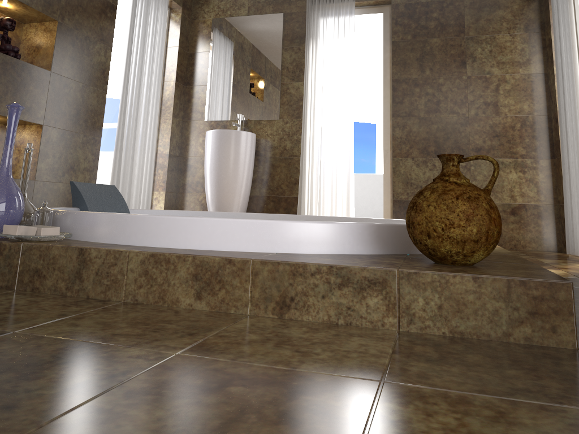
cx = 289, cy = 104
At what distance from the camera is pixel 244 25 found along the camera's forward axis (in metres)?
4.93

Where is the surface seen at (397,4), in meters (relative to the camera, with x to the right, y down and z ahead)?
(1.00, -0.93, 4.53)

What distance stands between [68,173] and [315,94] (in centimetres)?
219

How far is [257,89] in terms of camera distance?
15.5 ft

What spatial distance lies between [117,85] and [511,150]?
367 cm

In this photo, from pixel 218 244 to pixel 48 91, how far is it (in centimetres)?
238

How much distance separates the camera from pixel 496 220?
1.15 metres

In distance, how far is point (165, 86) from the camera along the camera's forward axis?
15.8ft

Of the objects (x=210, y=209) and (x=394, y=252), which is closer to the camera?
(x=394, y=252)

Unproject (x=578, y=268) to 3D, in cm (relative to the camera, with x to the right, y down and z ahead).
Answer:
(148, 84, 250)

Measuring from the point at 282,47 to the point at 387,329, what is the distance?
3.89 m

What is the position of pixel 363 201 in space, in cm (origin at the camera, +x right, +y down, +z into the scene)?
(103, 134, 676)

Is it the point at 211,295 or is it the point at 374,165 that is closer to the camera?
the point at 211,295

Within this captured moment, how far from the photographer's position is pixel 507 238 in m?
3.87

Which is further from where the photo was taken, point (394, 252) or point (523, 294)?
point (394, 252)

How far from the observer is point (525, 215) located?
12.7 ft

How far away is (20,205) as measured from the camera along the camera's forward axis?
147 cm

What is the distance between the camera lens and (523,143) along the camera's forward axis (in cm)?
398

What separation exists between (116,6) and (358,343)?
358cm

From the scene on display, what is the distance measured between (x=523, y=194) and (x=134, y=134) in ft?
10.4

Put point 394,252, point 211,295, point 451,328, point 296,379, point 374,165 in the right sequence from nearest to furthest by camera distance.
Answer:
point 296,379, point 451,328, point 211,295, point 394,252, point 374,165

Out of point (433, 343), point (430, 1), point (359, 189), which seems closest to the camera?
point (433, 343)

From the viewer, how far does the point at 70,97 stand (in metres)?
3.40
